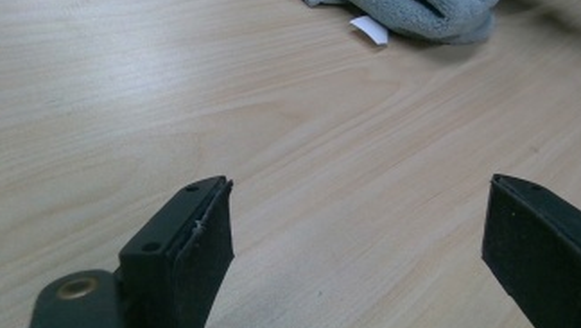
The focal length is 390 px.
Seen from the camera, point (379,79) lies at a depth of 26 centimetres.
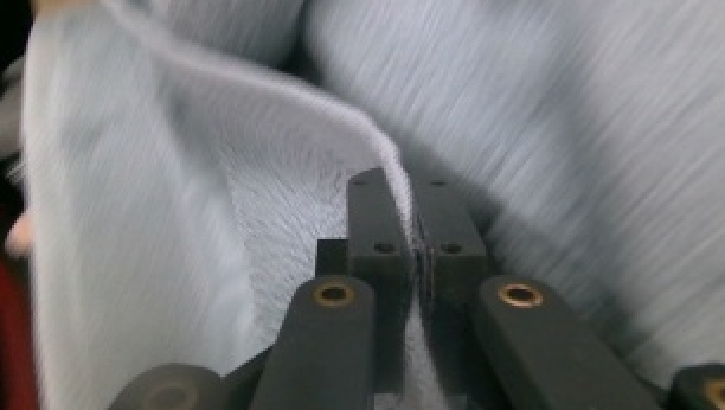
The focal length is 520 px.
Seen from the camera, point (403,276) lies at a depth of 8 centimetres.
